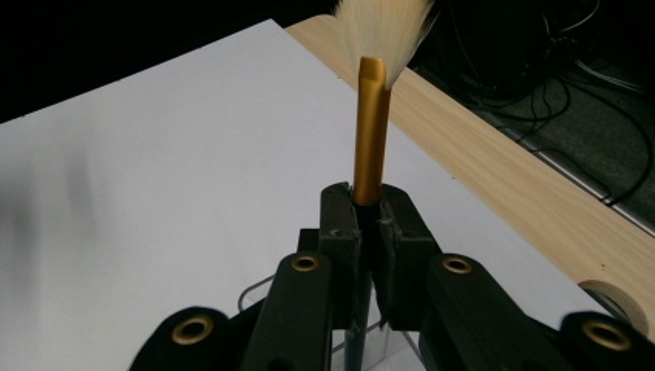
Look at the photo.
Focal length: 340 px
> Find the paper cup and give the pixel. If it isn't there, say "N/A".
N/A
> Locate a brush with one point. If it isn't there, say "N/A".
<369, 132>
